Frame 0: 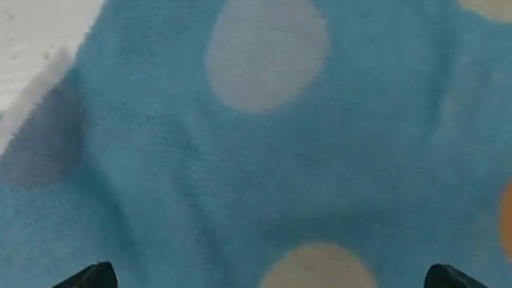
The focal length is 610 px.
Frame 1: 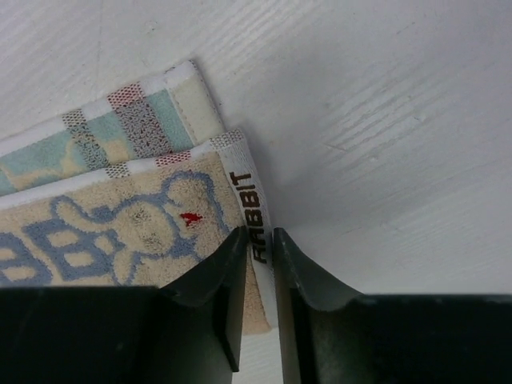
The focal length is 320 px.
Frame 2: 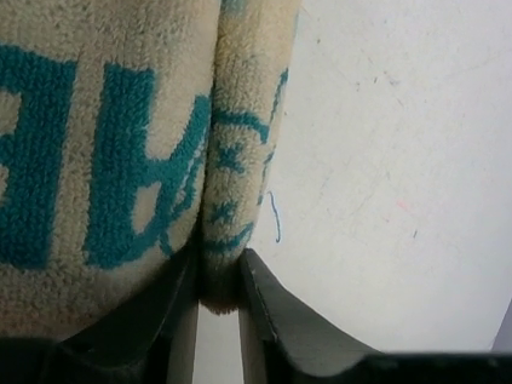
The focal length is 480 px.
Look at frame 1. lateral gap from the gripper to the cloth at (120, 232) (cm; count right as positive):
-7.3
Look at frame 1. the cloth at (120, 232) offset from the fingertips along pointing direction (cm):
0.8
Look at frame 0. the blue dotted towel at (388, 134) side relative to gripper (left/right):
right
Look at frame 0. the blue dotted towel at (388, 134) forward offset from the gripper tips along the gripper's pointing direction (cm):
7.5
